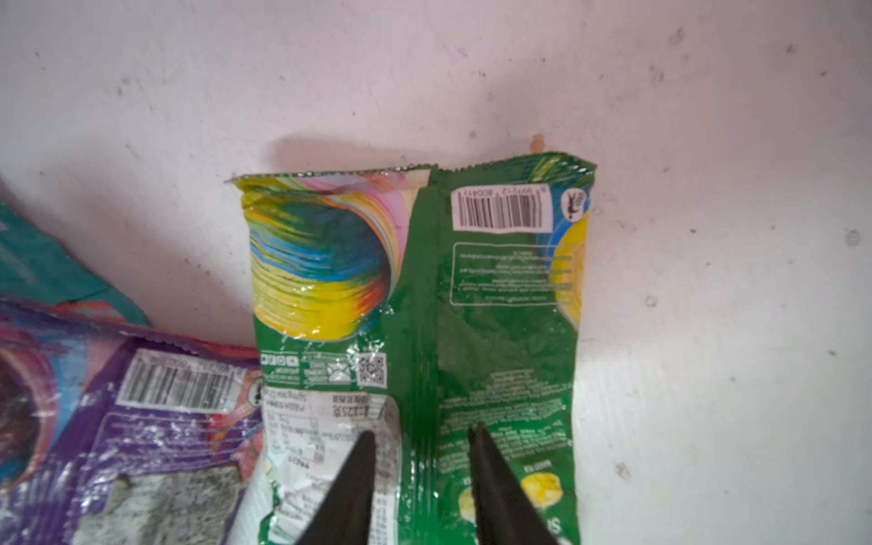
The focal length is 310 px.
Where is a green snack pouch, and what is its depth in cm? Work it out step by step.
Location: (416, 271)
Opposite edges: (259, 349), (574, 349)
Span in the image = 574 - 259 = 315 px
True span ≈ 10.5 cm
Depth = focal length × true span / span in the image = 310 × 10.5 / 315 = 10.3 cm
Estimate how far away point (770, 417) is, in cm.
12.2
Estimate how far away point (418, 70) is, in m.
0.121
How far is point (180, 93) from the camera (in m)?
0.129
